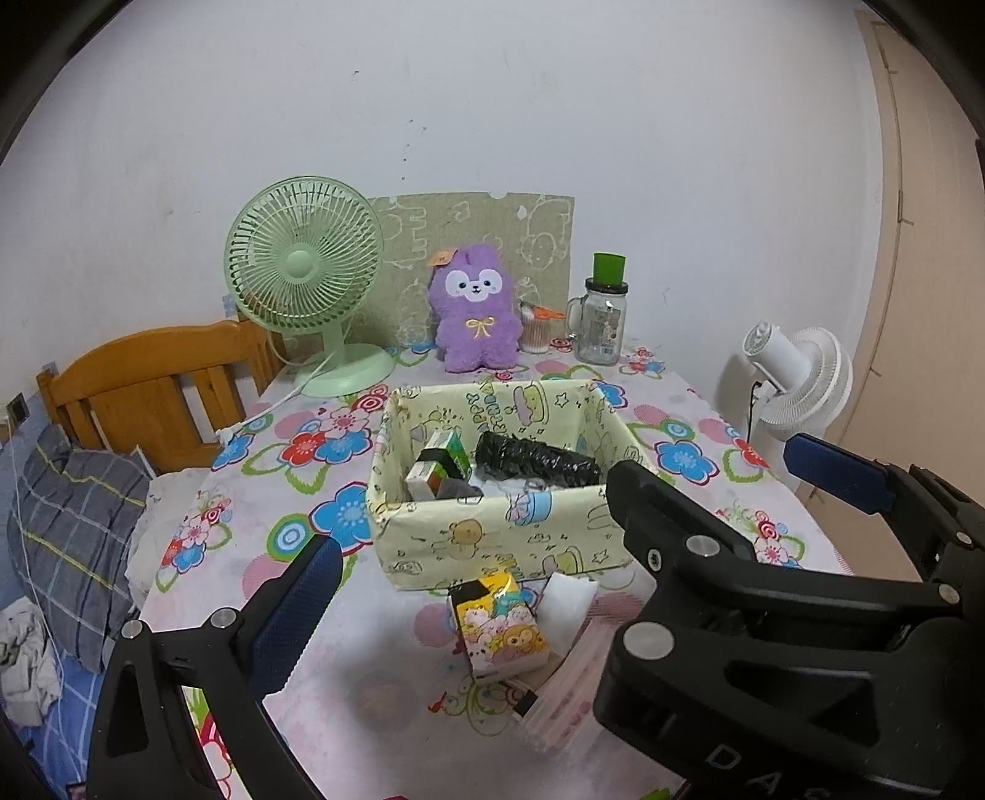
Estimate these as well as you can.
From the camera's point of view, does the green desk fan at [306, 245] need to move closer or farther to get to the storage box at [528, 534]?
=> closer
To head to the storage box at [528, 534], should the green desk fan at [306, 245] move down or up in the image?
=> down
Compared with the storage box at [528, 534], is the purple plush toy at [470, 293] farther from the camera or closer to it?
=> farther
Judging by the image, which way, down or up, should the storage box at [528, 534] go to reach the purple plush toy at [470, 293]?
=> up
Check this for me: is the purple plush toy at [470, 293] wider than 30 cm?
=> nope
